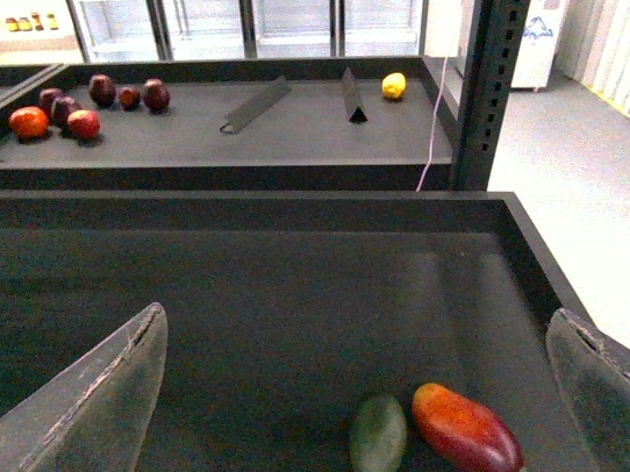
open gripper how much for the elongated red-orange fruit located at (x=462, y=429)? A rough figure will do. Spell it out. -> Sixty-six millimetres
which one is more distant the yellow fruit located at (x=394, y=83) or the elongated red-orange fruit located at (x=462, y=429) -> The yellow fruit
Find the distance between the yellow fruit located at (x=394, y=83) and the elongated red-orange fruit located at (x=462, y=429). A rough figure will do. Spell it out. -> One thousand fifty-nine millimetres
